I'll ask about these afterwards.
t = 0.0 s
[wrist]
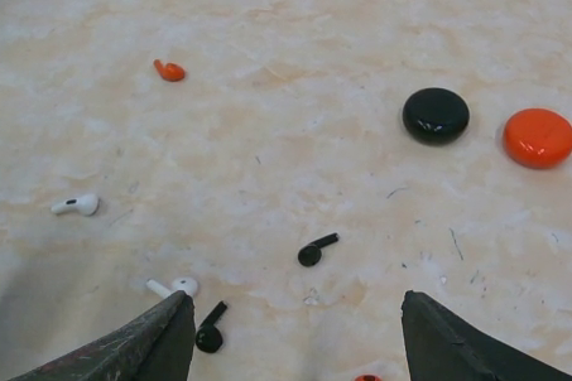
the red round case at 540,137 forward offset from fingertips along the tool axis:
7.6 inches
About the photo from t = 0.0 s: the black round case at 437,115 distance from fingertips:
10.0 inches
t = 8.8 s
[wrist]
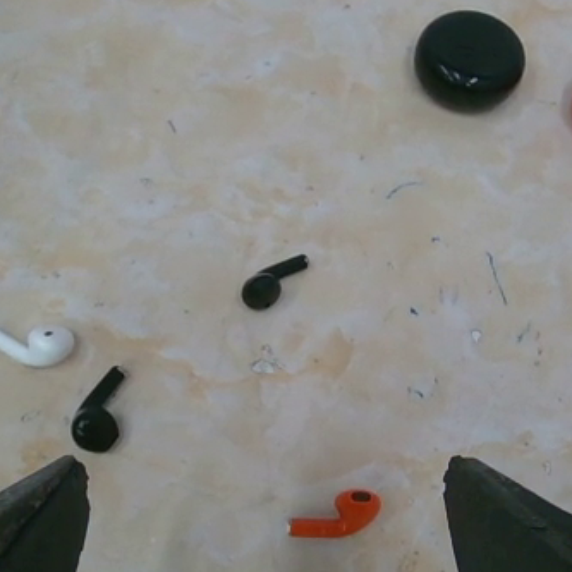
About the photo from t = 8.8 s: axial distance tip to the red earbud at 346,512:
1.2 inches
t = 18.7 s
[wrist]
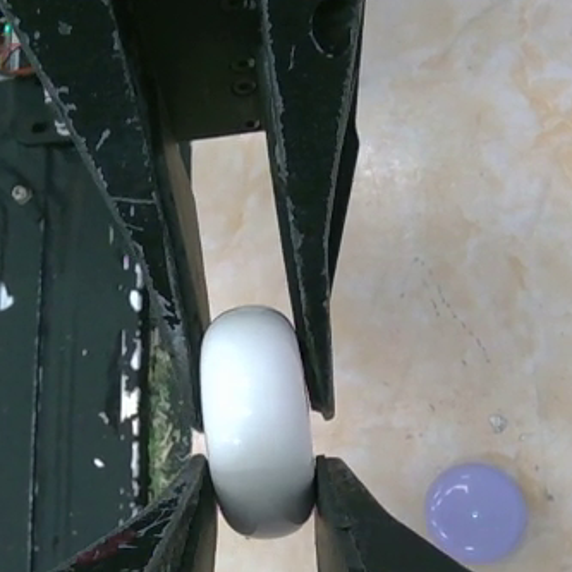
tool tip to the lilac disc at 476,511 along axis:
3.1 inches
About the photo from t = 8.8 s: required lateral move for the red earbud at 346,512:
right
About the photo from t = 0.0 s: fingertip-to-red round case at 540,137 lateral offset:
6.4 inches right
